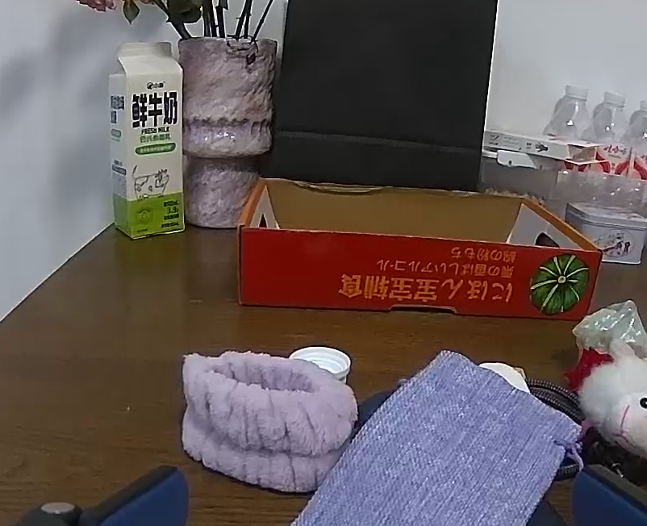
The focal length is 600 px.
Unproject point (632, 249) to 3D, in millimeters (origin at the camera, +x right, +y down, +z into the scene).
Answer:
(413, -25, 734)

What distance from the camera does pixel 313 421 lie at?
277mm

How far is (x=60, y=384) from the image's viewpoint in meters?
0.385

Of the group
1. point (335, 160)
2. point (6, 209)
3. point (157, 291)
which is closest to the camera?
point (157, 291)

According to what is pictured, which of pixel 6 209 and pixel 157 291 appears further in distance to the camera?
pixel 6 209

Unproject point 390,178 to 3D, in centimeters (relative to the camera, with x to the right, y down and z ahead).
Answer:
(8.2, -10.4, 73.4)

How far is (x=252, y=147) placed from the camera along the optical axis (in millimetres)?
726

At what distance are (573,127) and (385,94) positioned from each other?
0.295m

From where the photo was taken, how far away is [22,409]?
349 mm

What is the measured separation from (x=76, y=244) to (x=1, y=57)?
325mm

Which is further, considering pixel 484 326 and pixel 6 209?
pixel 6 209

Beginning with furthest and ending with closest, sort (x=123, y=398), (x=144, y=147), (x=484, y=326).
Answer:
1. (x=144, y=147)
2. (x=484, y=326)
3. (x=123, y=398)

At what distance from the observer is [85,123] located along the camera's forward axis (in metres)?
0.831

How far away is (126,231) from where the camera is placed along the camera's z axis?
71.3 centimetres

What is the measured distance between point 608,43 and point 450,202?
1.213 ft

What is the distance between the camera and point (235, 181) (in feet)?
2.445

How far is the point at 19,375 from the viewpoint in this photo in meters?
0.391

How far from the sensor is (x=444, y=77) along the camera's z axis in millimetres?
695

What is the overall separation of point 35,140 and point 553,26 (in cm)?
78.2

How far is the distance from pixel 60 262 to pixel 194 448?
694 mm

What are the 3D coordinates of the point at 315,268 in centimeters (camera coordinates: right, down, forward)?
(-0.7, 0.4, 50.9)

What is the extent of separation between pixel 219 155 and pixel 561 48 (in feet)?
1.647
